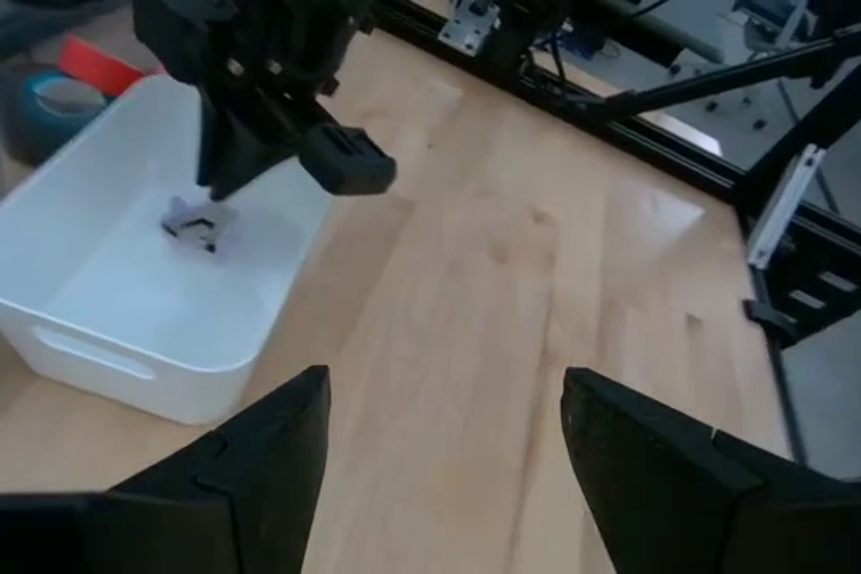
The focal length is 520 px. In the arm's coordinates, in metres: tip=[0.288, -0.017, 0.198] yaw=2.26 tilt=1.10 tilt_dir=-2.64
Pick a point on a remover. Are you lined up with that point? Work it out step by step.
Remover: at (196, 224)
Going straight down, the gripper lands: below the image
Error right in the image ≈ -0.091 m
Error up in the image ≈ 0.211 m
Image right, in the arm's axes = (cos(yaw), sin(yaw)) = (cos(2.26), sin(2.26)) = (-0.636, 0.772)
Image up, in the arm's axes = (-sin(yaw), cos(yaw)) = (-0.772, -0.636)
Move = error right * image right + error up * image up = -0.091 * (-0.636, 0.772) + 0.211 * (-0.772, -0.636) = (-0.105, -0.204) m
Target = tip + move = (0.288, -0.017) + (-0.105, -0.204) = (0.183, -0.221) m
Length of the move = sqrt((-0.105)^2 + (-0.204)^2) = 0.229 m
Lined up (within 0.02 m)? 0.229 >= 0.02, so no
